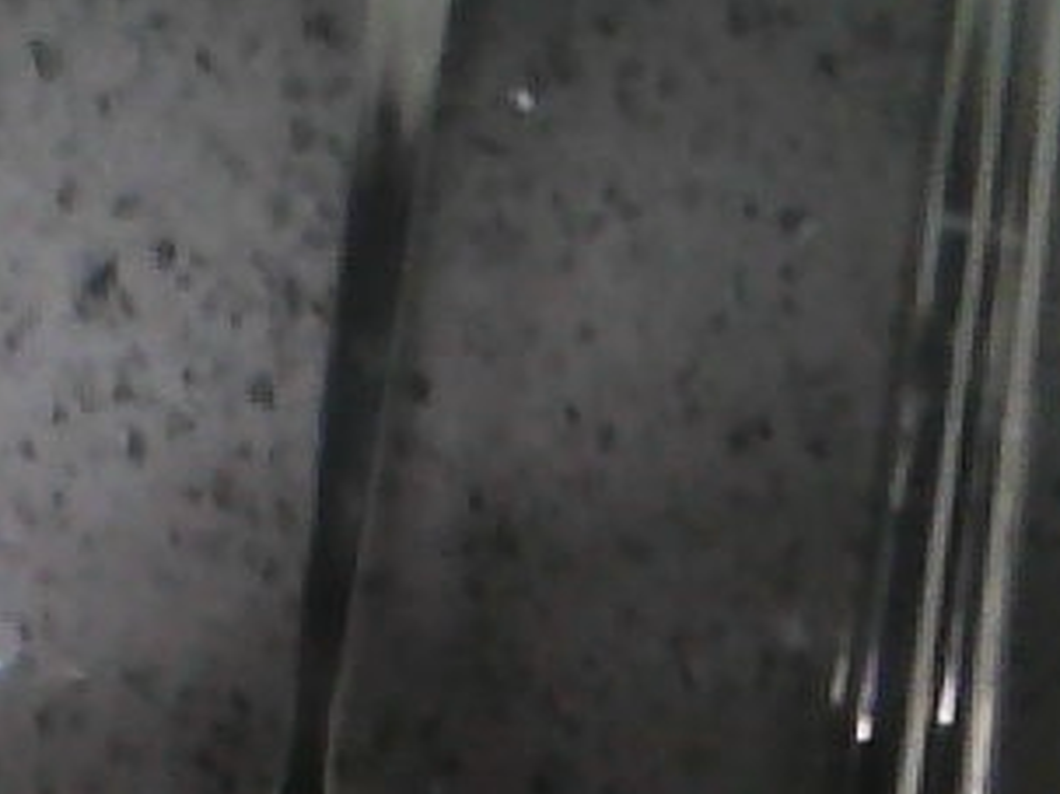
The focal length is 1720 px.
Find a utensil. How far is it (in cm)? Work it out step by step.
Pixel: (925, 673)
Edge pixels: (887, 442), (1029, 458)
Size in pixels = √((1029 - 887)² + (458 - 442)²) = 143 px
Real size ≈ 1.3 cm
Depth = focal length × real size / size in pixels = 1720 × 1.3 / 143 = 15.6 cm
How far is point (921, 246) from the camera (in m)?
0.16
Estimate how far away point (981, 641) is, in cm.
16.0
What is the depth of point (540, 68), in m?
0.15
